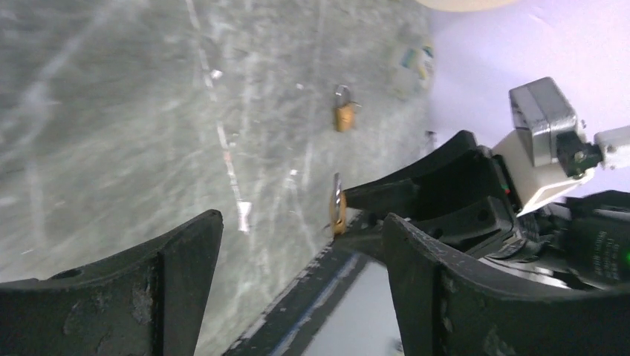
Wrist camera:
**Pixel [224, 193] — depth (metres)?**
0.287

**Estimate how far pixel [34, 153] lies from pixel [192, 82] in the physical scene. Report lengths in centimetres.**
11.1

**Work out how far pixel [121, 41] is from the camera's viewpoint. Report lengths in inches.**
7.9

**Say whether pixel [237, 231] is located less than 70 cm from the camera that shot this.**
yes

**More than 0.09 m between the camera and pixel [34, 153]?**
yes

